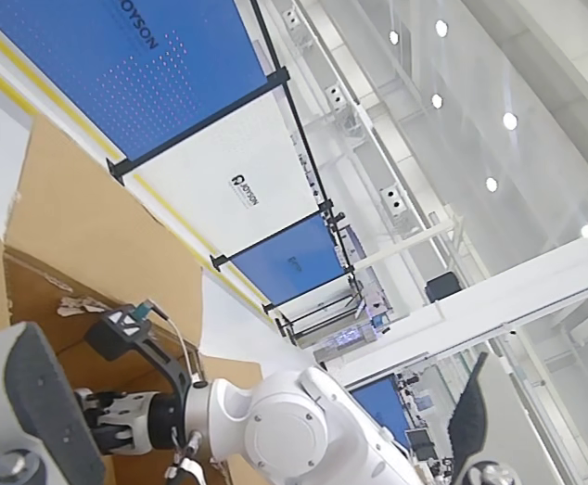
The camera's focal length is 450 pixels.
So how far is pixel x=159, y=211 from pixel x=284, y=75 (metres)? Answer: 1.19 metres.
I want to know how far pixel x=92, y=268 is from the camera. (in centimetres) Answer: 39 centimetres.
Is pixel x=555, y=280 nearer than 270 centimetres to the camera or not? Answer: No.
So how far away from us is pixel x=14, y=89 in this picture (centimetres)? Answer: 198 centimetres.
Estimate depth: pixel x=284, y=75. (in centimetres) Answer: 269 centimetres.
